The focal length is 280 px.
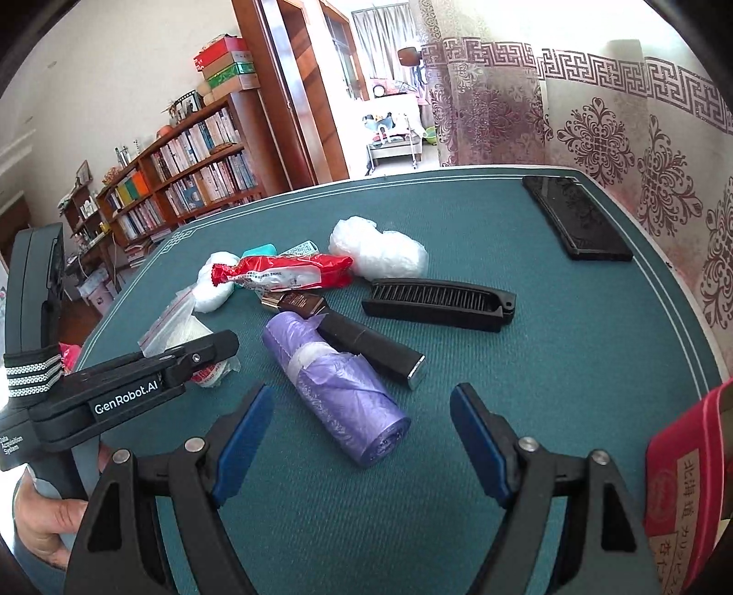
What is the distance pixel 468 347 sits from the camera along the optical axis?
0.163m

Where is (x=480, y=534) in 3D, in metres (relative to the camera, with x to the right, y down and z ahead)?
(0.054, 0.101, 0.091)

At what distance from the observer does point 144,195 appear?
1.333 meters

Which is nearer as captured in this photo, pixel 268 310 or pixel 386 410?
pixel 386 410

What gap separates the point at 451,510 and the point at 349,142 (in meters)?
2.885

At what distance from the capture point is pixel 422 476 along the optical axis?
11.9 centimetres

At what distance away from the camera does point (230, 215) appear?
0.438 m

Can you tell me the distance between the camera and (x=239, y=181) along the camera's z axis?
1253mm

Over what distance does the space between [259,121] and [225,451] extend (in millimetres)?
1481

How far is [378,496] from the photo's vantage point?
0.117 metres

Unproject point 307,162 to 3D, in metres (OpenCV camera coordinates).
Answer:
(-0.285, -0.788, 1.304)

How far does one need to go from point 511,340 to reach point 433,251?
10.9cm

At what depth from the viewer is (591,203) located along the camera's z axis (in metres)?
0.220

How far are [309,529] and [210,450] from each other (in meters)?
0.082

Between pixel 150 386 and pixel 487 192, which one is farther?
pixel 487 192

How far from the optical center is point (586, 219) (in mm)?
205

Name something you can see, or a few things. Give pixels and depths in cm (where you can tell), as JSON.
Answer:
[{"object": "pale curtain", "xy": [618, 128]}, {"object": "wooden bookshelf", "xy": [183, 169], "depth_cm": 121.2}]

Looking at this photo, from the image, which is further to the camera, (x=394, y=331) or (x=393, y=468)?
(x=394, y=331)
